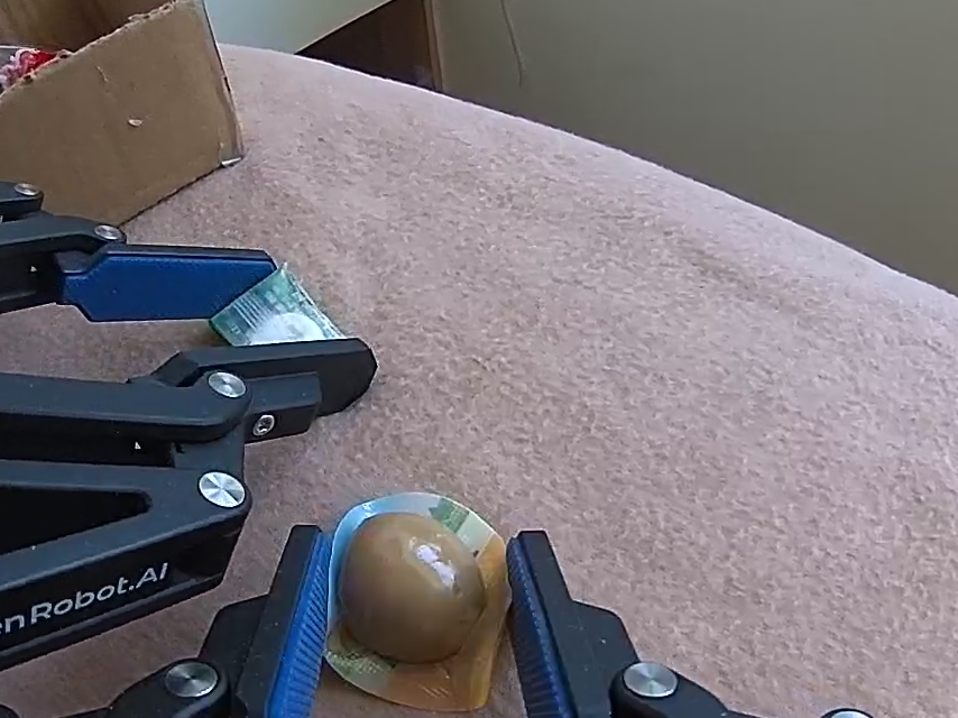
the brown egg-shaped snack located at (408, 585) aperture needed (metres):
0.026
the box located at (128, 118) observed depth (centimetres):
18.9
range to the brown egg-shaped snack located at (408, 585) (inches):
4.5
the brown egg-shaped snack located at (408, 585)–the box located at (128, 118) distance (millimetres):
161
